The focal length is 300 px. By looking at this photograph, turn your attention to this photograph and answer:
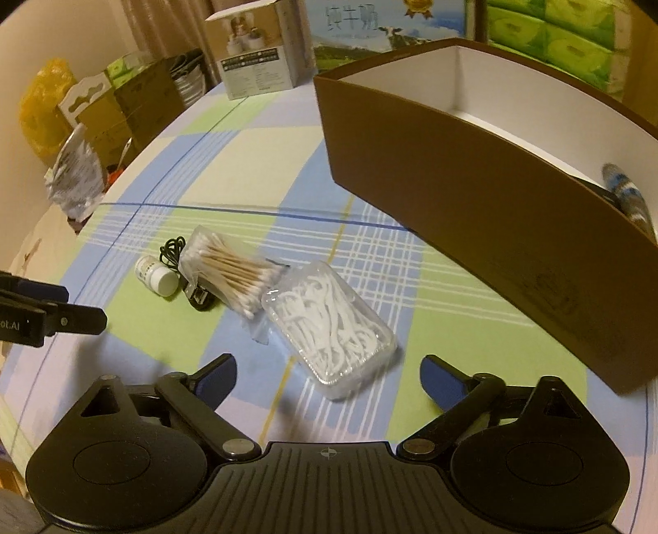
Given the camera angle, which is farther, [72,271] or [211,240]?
[72,271]

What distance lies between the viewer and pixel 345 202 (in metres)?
0.293

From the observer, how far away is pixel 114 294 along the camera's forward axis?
277mm

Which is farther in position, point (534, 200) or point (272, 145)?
point (272, 145)

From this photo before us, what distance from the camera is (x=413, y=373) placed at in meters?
0.193

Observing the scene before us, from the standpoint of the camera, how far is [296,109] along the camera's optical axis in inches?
16.84

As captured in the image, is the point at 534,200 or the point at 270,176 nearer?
the point at 534,200

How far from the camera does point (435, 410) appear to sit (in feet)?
0.578

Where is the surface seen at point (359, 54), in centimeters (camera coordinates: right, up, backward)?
(5.6, 39.7, -42.0)

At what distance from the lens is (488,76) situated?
0.942 feet

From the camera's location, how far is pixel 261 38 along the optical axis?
39.6 centimetres

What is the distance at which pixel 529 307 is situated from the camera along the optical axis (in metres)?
0.191

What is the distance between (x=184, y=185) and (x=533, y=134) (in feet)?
1.512

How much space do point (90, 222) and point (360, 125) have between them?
0.432 m

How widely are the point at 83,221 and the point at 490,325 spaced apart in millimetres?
1160

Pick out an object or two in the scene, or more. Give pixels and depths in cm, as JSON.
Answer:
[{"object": "slick floss-pick box", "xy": [333, 324], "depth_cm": 19.4}, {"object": "cotton-swab bag", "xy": [230, 269], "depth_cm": 22.9}]

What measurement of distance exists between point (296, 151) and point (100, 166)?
996mm

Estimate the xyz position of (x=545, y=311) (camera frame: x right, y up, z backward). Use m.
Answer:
(0.155, -0.019, -0.178)
